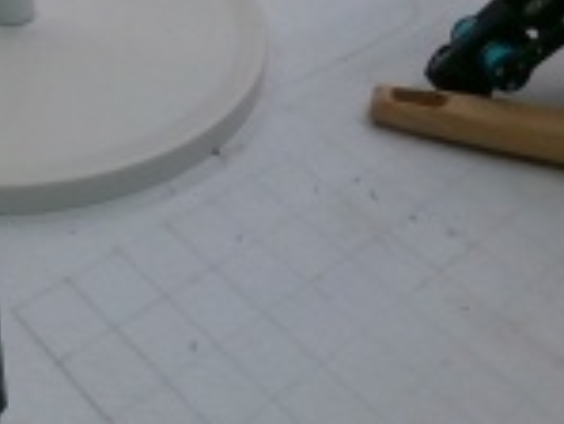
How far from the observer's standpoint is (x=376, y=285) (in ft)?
0.874

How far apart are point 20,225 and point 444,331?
0.455 feet

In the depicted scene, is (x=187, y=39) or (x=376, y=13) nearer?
(x=187, y=39)

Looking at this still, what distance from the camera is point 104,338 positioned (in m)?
0.235

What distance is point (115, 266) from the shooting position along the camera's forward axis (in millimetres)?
255

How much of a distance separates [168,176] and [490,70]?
13.4 centimetres

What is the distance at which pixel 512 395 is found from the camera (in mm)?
242

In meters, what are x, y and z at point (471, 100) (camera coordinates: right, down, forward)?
(0.072, -0.043, 0.322)

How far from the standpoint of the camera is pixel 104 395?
22.2cm

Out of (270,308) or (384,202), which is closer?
(270,308)

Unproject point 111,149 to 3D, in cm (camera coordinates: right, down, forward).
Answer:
(-5.8, -2.1, 27.9)

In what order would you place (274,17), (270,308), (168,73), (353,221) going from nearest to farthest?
(270,308), (353,221), (168,73), (274,17)

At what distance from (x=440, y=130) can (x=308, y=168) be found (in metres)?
0.056

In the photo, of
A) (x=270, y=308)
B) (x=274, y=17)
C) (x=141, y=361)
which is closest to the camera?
(x=141, y=361)

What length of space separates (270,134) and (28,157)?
0.092 metres

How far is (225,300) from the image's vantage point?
0.252 metres

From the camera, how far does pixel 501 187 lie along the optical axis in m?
0.312

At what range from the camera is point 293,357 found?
241 mm

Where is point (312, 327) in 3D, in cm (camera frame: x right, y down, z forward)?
(0.9, 3.5, 24.9)

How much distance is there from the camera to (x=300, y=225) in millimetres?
281

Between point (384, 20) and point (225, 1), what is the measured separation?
7.8 cm

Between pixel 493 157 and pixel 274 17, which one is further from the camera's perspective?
pixel 274 17

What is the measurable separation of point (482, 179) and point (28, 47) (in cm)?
18.1
